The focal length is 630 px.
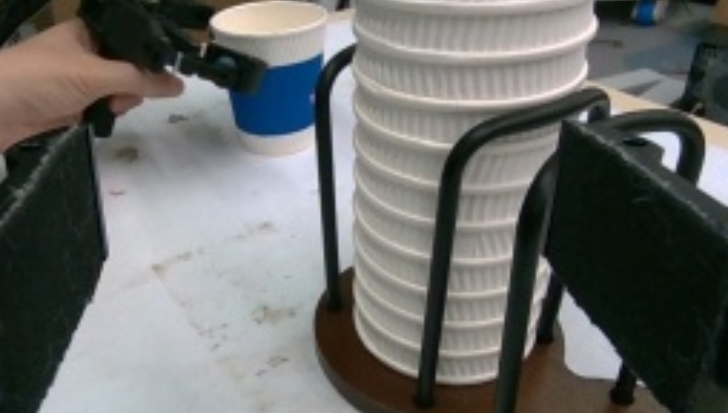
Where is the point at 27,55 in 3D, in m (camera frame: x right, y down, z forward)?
(-0.203, -0.091, 0.349)

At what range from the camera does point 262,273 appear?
328mm

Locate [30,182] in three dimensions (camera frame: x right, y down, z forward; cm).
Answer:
(-4.4, -0.3, 7.7)

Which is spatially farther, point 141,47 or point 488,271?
point 141,47

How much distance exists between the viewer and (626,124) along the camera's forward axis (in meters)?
0.178

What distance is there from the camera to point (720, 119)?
1544 mm

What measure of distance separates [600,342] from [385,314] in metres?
0.106

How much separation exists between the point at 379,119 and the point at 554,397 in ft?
0.426

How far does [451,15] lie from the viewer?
0.180 metres

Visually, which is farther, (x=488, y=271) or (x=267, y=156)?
(x=267, y=156)

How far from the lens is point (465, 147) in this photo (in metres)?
0.188

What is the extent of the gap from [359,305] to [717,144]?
0.314 m

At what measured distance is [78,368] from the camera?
26.8 cm

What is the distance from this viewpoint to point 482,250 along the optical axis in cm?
22.2

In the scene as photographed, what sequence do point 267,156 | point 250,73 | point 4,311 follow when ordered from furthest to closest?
point 267,156 → point 250,73 → point 4,311

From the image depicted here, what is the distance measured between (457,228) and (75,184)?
145 millimetres

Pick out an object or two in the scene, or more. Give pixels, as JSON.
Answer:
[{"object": "blue band", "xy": [279, 76]}]

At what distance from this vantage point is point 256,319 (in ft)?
0.981
